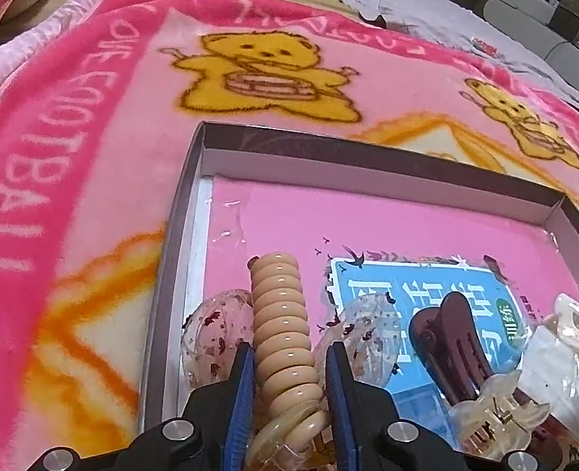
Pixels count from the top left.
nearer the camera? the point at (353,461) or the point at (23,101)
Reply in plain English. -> Of the point at (353,461) and the point at (23,101), nearest the camera position is the point at (353,461).
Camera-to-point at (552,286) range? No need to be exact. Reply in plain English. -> Along the camera's viewing axis, the point at (552,286) is 25 cm out.
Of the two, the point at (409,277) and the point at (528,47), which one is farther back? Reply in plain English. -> As for the point at (409,277) and the point at (528,47), the farther away is the point at (528,47).
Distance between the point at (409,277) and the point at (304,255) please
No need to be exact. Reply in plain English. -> As the crow flies, the point at (409,277) to the point at (304,255) is 6 cm.
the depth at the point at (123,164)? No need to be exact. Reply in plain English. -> The depth of the point at (123,164) is 24 cm.
